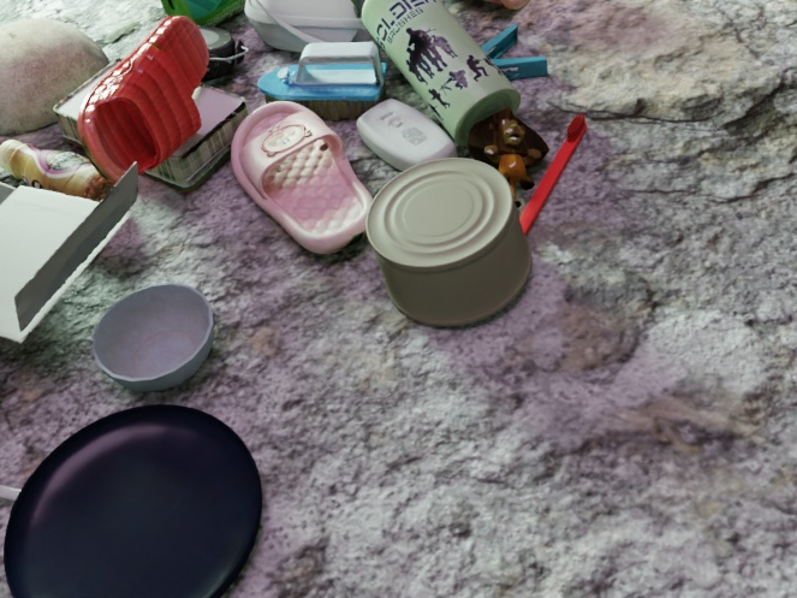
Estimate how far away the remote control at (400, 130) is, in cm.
107.7
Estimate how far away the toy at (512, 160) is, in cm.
100.4
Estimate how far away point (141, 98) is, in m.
1.047
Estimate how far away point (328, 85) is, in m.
1.116
